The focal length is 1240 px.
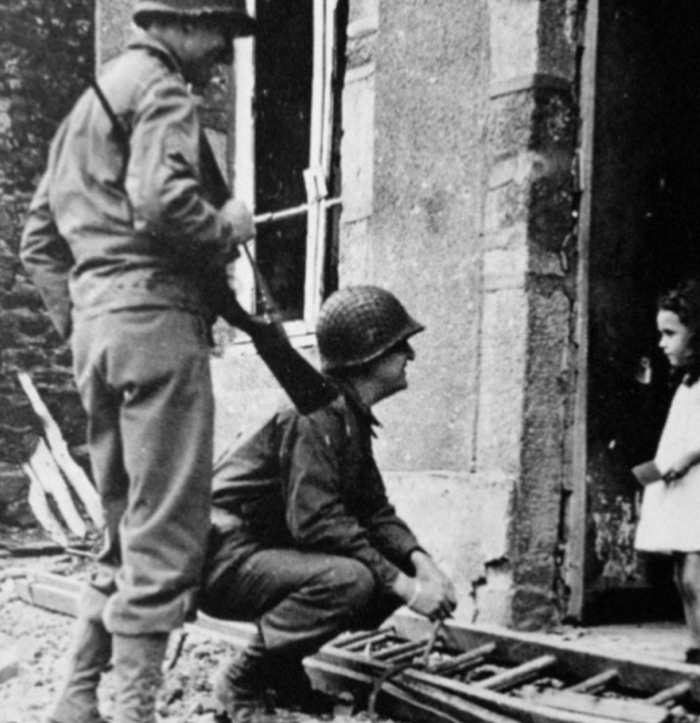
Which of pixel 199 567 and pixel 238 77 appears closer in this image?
pixel 199 567

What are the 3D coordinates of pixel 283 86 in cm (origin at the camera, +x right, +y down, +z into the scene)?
(-34, -143, 646)

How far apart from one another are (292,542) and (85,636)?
726 millimetres

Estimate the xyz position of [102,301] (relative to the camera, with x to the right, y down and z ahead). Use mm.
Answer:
(-624, -150, 3144)

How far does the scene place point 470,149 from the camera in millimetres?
4843

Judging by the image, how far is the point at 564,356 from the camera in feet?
15.2

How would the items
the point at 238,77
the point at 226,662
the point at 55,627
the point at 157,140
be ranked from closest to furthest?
1. the point at 157,140
2. the point at 226,662
3. the point at 55,627
4. the point at 238,77

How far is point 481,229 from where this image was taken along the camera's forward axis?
15.7 ft

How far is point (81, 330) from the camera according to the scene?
3.21m

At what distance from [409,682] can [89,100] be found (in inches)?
77.4

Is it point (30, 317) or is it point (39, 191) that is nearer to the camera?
point (39, 191)

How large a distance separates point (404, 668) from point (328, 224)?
262cm

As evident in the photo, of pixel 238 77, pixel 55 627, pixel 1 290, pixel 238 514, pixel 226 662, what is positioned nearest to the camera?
pixel 238 514

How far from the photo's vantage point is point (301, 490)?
357 centimetres

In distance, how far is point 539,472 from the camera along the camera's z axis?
180 inches

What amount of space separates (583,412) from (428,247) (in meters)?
0.93

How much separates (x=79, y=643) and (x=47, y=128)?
569 cm

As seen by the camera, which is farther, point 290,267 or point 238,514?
point 290,267

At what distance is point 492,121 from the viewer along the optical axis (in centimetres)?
472

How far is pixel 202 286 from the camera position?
10.7 ft

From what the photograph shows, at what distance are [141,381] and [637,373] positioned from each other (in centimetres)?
265

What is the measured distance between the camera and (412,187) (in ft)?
16.8

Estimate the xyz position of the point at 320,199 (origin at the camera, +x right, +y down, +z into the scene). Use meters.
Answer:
(-0.14, -0.77, 5.96)
